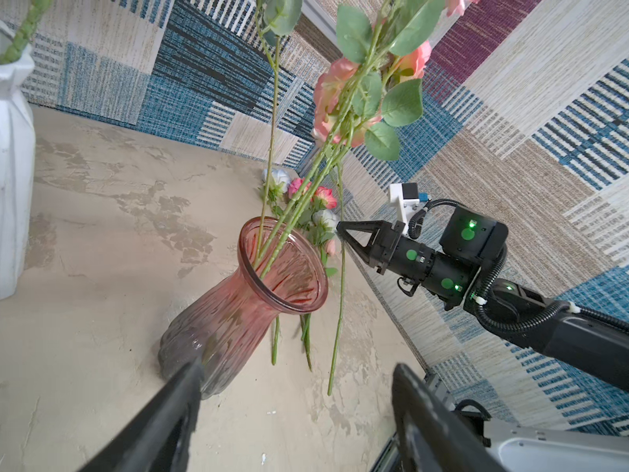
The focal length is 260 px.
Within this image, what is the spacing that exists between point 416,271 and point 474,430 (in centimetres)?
23.1

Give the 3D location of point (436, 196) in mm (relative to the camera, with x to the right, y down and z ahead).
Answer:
(328, -102, 739)

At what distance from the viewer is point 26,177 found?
0.187 m

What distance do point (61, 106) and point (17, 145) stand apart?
1.392 ft

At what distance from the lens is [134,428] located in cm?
6.0

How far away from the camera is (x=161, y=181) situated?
19.46 inches

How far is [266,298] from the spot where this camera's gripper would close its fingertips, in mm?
113

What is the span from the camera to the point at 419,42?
0.686 feet

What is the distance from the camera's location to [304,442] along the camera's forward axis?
384mm

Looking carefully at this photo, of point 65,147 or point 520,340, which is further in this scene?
point 65,147

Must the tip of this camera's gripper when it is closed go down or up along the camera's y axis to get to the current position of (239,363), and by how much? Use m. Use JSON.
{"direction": "down", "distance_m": 0.082}

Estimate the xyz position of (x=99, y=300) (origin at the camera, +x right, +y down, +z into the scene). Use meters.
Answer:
(-0.266, 0.075, 0.311)

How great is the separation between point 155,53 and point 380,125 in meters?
0.488

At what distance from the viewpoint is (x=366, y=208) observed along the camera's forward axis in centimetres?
86.9

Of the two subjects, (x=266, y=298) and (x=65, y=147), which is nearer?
(x=266, y=298)

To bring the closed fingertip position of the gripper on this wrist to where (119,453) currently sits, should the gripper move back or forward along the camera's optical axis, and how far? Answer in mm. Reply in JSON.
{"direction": "back", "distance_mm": 42}

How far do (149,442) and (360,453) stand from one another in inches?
18.96

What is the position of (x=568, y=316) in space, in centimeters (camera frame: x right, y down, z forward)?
(29.7, 8.7, 33.4)

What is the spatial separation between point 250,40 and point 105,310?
1.838 ft

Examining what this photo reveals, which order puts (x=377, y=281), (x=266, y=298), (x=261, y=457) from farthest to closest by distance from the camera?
1. (x=377, y=281)
2. (x=261, y=457)
3. (x=266, y=298)

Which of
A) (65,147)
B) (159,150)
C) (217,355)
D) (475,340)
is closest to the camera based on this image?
(217,355)

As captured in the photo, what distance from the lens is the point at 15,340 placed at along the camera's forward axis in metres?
0.243

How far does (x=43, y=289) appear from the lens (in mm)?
279

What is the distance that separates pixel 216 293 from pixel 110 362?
14.8cm

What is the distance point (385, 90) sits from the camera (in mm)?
256

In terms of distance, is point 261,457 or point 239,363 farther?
point 261,457

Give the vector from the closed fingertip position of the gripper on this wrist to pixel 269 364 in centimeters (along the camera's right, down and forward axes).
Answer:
(-6.6, 14.1, 32.3)
